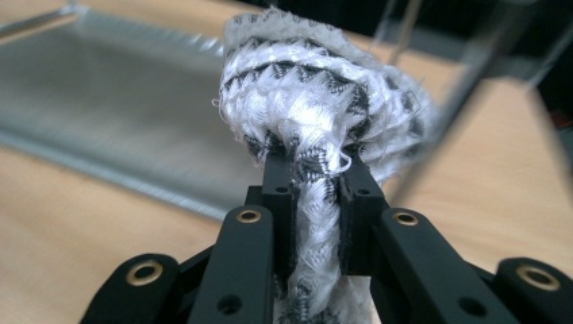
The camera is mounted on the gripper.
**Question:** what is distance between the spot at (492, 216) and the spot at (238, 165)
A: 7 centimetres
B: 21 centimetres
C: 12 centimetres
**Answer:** B

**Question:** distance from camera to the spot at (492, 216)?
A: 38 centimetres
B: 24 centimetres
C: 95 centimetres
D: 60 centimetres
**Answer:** B

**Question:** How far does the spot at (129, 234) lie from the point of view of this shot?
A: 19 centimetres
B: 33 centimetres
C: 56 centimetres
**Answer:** A

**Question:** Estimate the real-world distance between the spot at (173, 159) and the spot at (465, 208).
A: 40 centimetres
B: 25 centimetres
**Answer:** B

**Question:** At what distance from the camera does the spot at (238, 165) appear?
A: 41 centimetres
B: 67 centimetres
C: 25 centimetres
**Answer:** C

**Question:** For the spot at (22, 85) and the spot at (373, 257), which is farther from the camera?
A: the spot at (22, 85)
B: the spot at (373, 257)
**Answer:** A

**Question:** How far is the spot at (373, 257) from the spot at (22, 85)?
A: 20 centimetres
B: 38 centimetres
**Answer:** B

